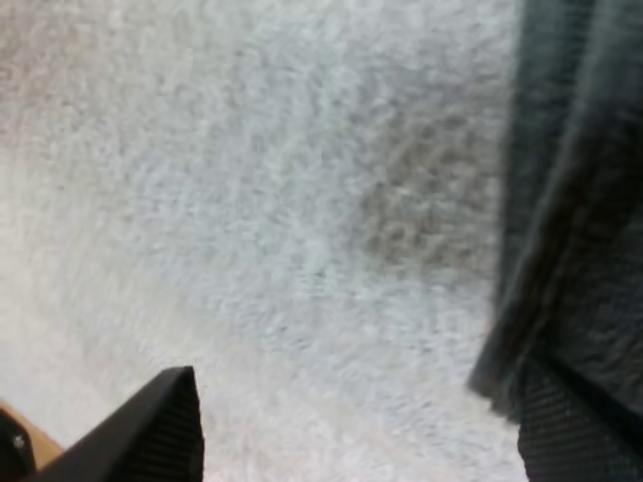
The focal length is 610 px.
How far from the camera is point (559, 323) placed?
5.94 inches

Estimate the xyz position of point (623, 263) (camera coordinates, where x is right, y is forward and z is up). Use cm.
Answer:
(6.5, 13.6, -0.3)

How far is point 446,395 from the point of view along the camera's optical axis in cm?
18.1

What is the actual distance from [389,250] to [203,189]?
72 mm

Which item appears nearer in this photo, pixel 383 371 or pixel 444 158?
pixel 444 158

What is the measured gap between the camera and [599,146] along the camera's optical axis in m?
0.130

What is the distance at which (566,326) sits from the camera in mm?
150

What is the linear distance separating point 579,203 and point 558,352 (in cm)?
4.0

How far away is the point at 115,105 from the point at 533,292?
154 millimetres

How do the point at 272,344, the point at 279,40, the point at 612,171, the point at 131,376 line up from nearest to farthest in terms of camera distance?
1. the point at 612,171
2. the point at 279,40
3. the point at 272,344
4. the point at 131,376

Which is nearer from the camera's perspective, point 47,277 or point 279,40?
point 279,40

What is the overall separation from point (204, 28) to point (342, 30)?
48 mm

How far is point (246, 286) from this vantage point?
0.214 meters

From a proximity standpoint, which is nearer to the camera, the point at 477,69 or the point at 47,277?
the point at 477,69

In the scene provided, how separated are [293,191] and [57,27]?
109 millimetres

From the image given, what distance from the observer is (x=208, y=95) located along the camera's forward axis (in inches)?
7.45

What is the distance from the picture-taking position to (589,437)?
8.8 cm

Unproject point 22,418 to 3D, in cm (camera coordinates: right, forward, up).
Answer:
(-18.2, 36.7, -10.0)

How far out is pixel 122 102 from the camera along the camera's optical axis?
8.39 inches

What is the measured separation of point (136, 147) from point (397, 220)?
0.344 feet

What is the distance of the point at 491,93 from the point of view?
13.8 centimetres

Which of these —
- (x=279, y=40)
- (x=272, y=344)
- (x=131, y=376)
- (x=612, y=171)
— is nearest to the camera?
(x=612, y=171)

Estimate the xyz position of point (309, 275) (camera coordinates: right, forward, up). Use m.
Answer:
(-0.006, 0.194, -0.008)
